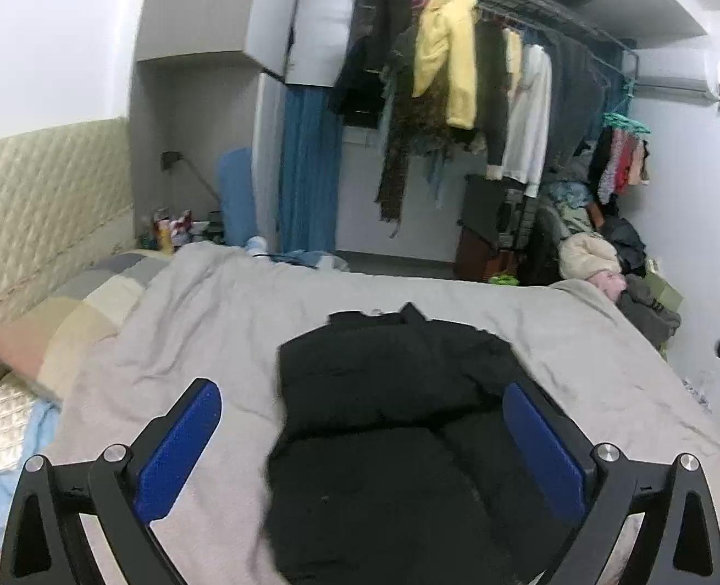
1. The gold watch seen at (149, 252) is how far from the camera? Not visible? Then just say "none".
none
2. At which pixel can you see a black padded jacket, and how far away, in centimetres? Not visible? Then just say "none".
(391, 440), 51.0 centimetres
3. Quick one: the spot at pixel (280, 6) or the grey bed cover seen at (215, 330), which is farther out from the camera? Not visible? Then just say "none".
The spot at pixel (280, 6).
